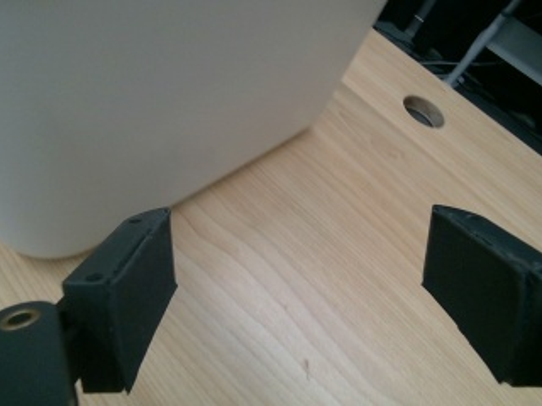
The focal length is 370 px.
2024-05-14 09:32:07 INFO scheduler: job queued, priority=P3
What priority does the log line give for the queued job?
The log line gives the priority as P3.
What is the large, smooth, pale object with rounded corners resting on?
It is resting on a light wooden surface.
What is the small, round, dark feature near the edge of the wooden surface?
A round hole
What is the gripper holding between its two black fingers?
Nothing
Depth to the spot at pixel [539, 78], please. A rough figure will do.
Roughly 64 in from the viewpoint.
